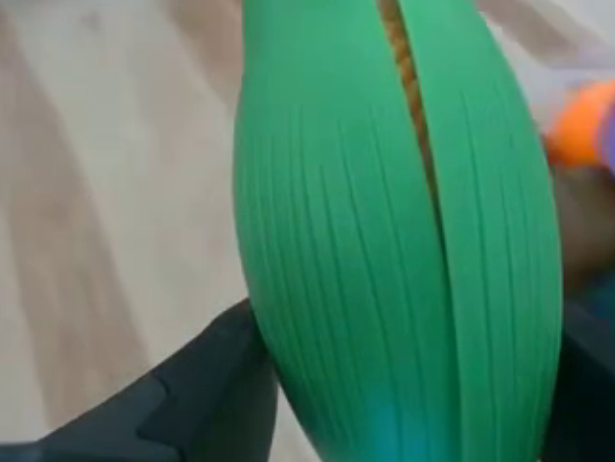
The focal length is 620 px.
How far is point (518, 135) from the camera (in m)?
0.078
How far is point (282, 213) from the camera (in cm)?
7.9
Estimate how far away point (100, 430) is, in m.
0.061
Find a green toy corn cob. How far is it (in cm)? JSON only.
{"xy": [403, 223], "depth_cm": 7.2}
